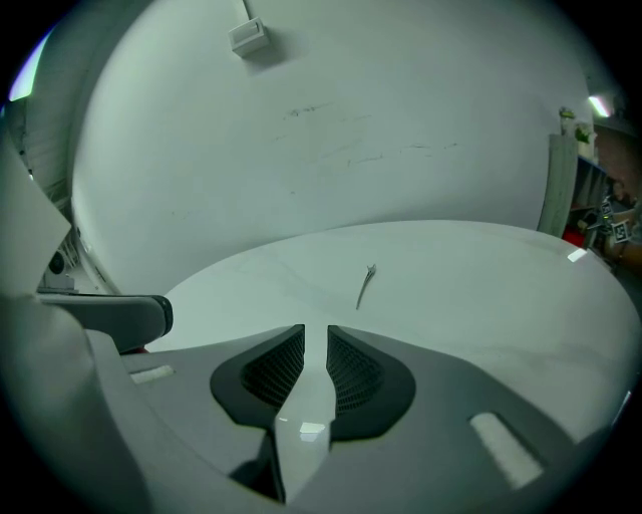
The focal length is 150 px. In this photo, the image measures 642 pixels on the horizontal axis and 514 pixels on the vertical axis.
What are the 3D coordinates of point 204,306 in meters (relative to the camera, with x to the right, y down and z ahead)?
(-0.247, 0.113, 0.270)

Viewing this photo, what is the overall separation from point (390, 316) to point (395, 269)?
88 millimetres

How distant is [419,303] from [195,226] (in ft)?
2.220

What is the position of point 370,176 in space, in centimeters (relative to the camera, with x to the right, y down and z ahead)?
(12.5, -19.0, 33.6)

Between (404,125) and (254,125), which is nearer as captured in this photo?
(404,125)

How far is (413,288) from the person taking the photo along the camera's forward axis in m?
0.185

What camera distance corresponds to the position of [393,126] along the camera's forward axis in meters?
0.267

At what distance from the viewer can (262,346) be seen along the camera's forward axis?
0.074 metres

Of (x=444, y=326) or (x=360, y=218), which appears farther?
(x=360, y=218)

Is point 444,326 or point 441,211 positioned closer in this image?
point 444,326

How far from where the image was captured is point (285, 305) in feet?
0.738

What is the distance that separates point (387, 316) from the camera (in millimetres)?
164

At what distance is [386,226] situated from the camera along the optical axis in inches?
14.06

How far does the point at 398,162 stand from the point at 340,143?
0.146 metres

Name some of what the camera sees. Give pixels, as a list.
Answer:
- cable box (248, 37)

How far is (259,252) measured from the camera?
1.398 ft

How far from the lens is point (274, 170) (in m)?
0.351

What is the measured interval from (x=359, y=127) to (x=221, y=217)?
470 mm
